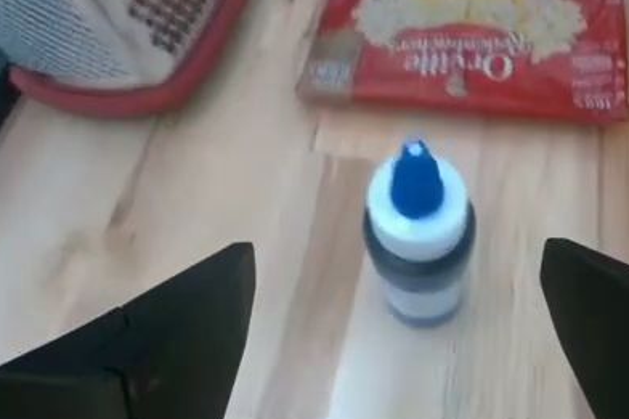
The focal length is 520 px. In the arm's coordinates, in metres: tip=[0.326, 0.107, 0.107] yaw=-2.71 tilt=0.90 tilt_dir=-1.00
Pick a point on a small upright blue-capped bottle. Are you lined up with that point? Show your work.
Small upright blue-capped bottle: pixel (414, 240)
Going straight down, the gripper lands at: (434, 366)
Offset right in the image ≈ 0.000 m
Offset up in the image ≈ 0.015 m
Image right, in the arm's axes = (cos(yaw), sin(yaw)) = (cos(-2.71), sin(-2.71)) = (-0.908, -0.418)
Image up, in the arm's axes = (-sin(yaw), cos(yaw)) = (0.418, -0.908)
Move = offset right * image right + offset up * image up = 0.000 * (-0.908, -0.418) + 0.015 * (0.418, -0.908) = (0.006, -0.014) m
New position = tip + move = (0.326, 0.107) + (0.006, -0.014) = (0.332, 0.093) m
Length of the move = sqrt(0.006^2 + (-0.014)^2) = 0.015 m
Lined up (within 0.02 m)? 0.015 < 0.02, so yes
